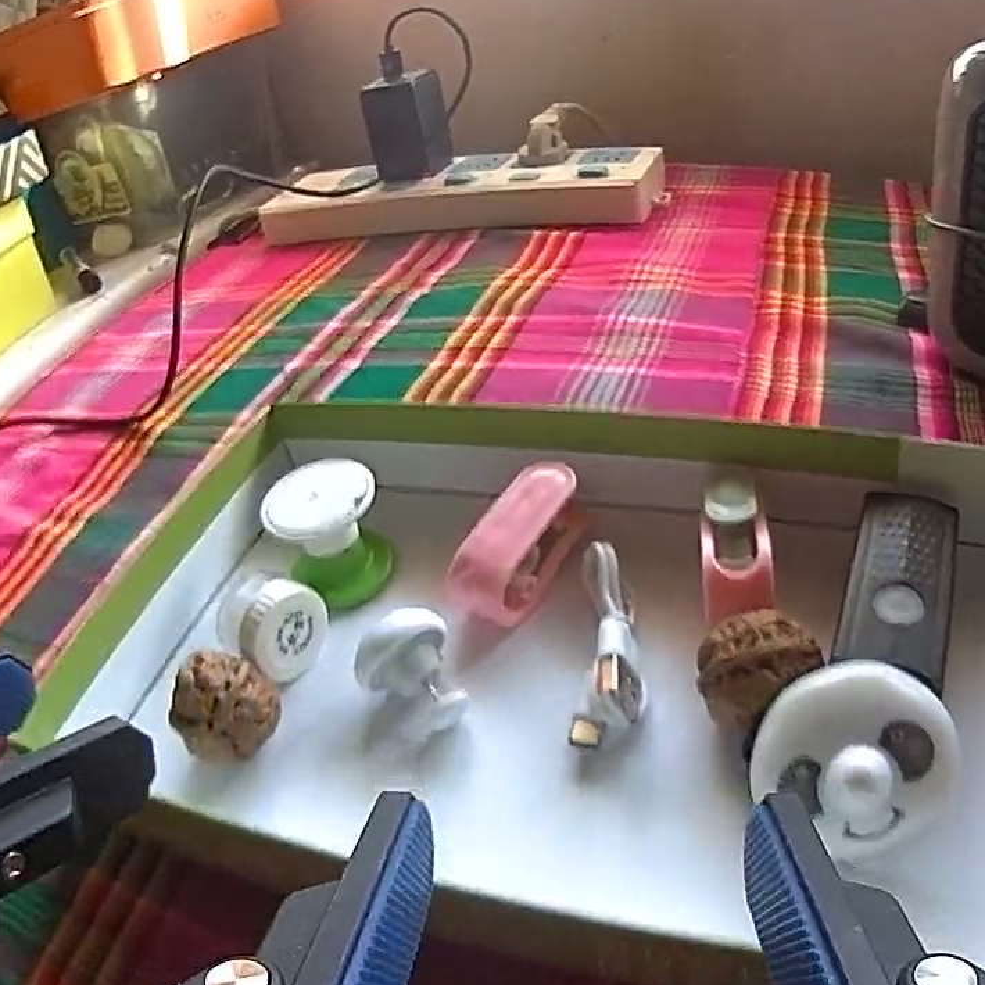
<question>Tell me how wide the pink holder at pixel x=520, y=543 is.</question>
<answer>0.026 m</answer>
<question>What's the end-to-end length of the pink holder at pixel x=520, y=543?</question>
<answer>0.048 m</answer>
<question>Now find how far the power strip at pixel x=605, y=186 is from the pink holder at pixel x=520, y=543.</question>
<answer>0.293 m</answer>
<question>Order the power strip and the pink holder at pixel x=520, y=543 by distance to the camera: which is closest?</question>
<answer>the pink holder</answer>
